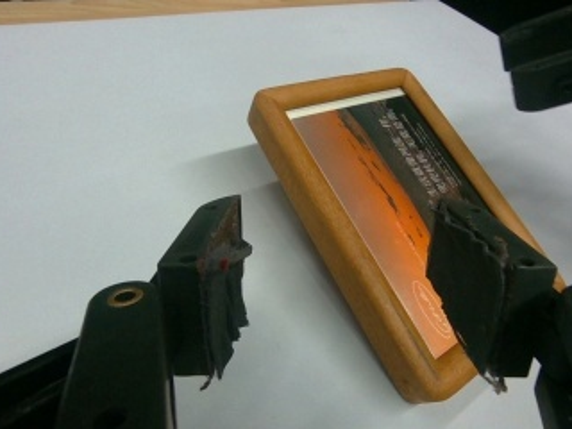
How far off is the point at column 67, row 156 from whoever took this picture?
about 23.5 cm
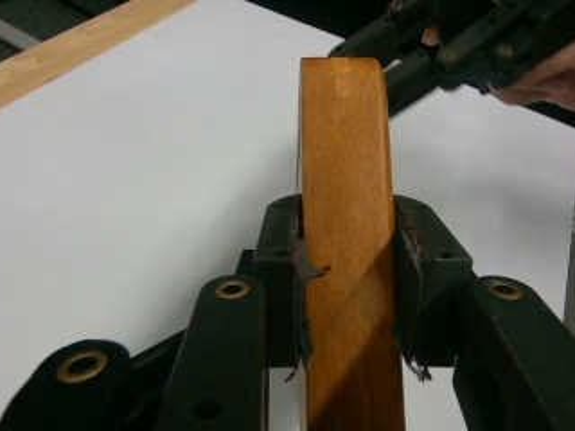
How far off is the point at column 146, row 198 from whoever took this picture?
about 31.8 cm
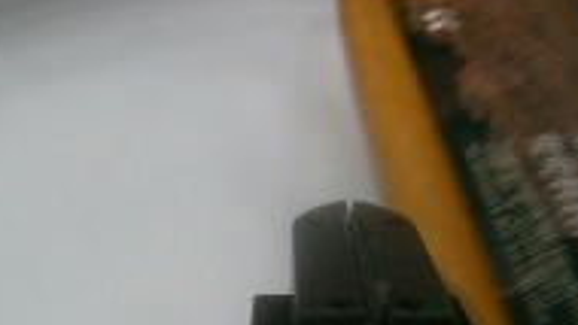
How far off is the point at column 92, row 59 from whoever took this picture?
about 22.5 cm
